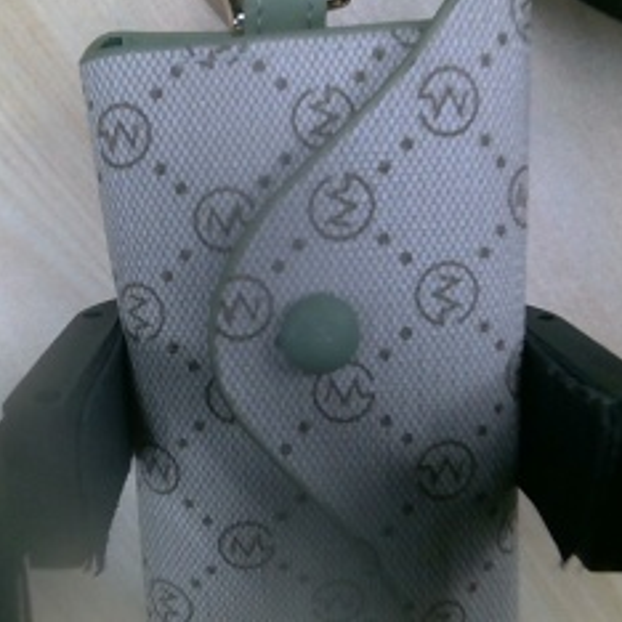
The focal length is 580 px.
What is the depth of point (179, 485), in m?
0.083
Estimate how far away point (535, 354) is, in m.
0.080
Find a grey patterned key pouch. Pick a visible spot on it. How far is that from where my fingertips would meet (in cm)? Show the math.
Where the fingertips would meet: pixel (305, 336), depth ~ 11.2 cm
Grey patterned key pouch: pixel (312, 150), depth ~ 7.2 cm
Ahead = object depth - fingertip depth = 7.2 - 11.2 = -4.0 cm
Right of the fingertips ~ -0.2 cm
Down from the fingertips ~ -2.5 cm
Straight-line distance = sqrt(ahead**2 + right**2 + down**2) = sqrt((-4.0)**2 + (-0.2)**2 + (-2.5)**2) = 4.7 cm
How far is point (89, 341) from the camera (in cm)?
8.3
